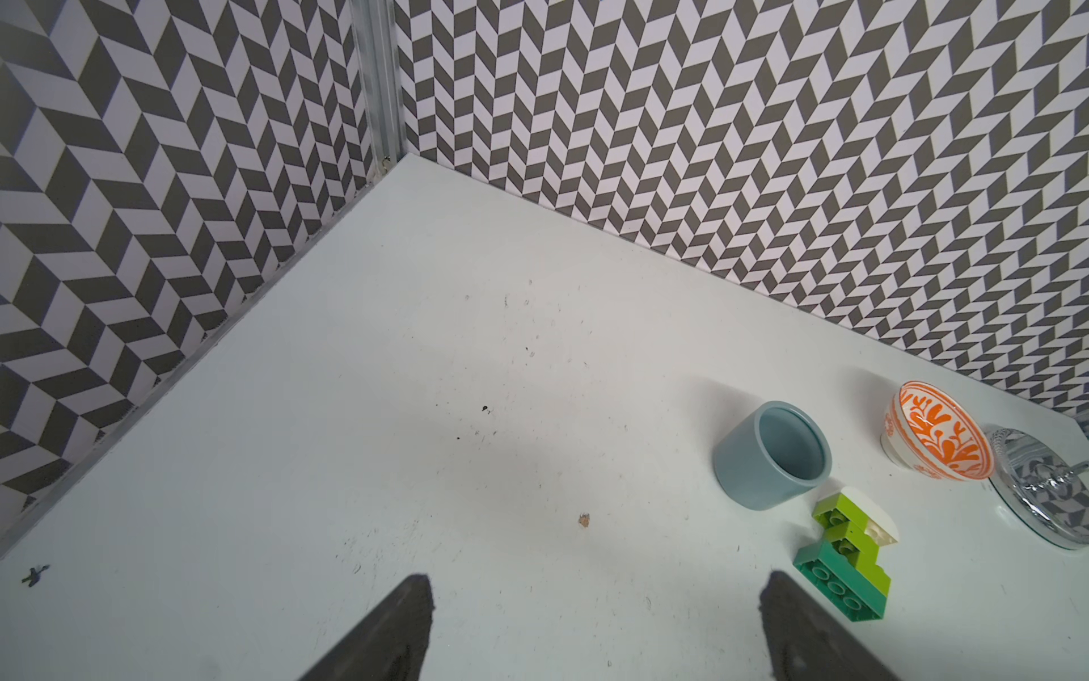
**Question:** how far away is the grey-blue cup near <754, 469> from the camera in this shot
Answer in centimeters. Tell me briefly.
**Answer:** In this image, the depth of the grey-blue cup near <754, 469> is roughly 33.0 centimeters.

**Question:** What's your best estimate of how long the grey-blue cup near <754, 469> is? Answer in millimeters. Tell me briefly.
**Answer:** Measured along its longest side, the grey-blue cup near <754, 469> is about 100 millimeters.

